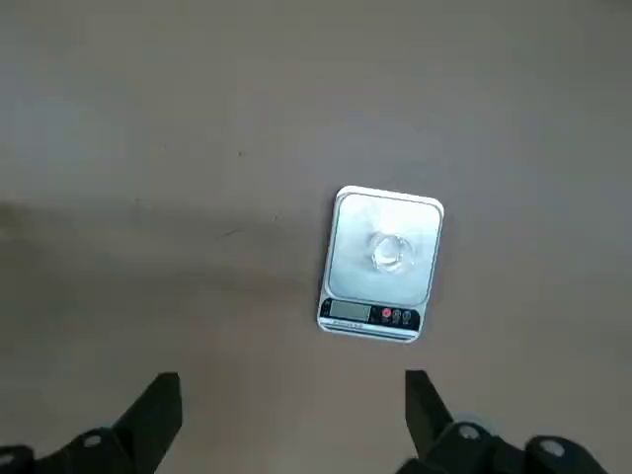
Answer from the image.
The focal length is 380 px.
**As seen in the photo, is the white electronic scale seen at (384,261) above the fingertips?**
Yes.

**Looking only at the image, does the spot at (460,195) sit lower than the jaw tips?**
No.

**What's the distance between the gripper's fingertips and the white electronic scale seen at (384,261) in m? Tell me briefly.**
The separation between the fingertips and the white electronic scale seen at (384,261) measures 0.357 m.

